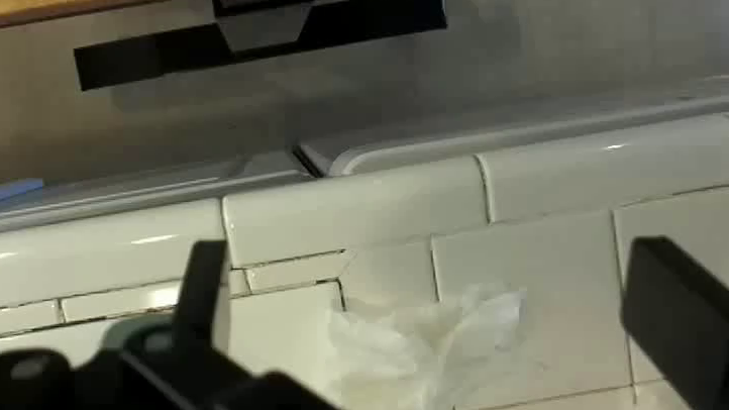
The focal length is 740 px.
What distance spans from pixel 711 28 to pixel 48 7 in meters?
1.301

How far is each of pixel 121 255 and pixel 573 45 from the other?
3.716ft

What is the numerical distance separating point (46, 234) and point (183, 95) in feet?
3.077

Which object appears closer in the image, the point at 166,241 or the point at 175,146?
the point at 166,241

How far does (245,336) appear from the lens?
44.3 cm

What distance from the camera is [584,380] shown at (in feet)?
1.543

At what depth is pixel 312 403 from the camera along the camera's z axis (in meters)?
0.094

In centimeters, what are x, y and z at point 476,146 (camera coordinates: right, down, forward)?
(6.7, -3.6, 46.2)

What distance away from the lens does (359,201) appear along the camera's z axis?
1.438ft

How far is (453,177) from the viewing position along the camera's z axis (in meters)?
0.444

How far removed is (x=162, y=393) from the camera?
0.341 ft

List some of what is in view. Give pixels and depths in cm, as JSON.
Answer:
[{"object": "counter", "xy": [548, 260], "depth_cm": 45.8}, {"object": "crumpled sheet", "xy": [425, 350], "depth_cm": 43.3}]

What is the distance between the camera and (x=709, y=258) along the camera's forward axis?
18.49 inches

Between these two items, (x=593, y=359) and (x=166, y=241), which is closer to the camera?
(x=166, y=241)

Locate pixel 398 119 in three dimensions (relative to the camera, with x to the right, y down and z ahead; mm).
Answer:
(59, -157, 1363)

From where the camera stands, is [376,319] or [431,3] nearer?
[376,319]

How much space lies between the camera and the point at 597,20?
1.382m

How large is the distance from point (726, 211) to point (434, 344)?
19.3 centimetres
